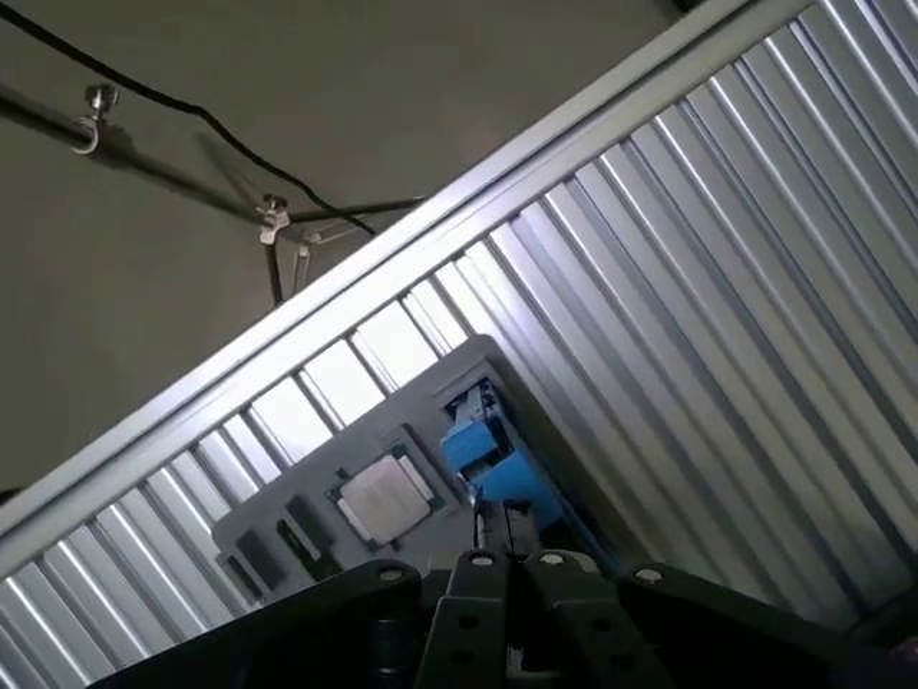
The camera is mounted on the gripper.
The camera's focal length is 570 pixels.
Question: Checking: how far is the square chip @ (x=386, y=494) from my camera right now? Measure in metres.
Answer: approximately 0.320 metres

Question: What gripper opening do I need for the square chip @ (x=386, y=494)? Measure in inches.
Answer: approximately 1.9 inches

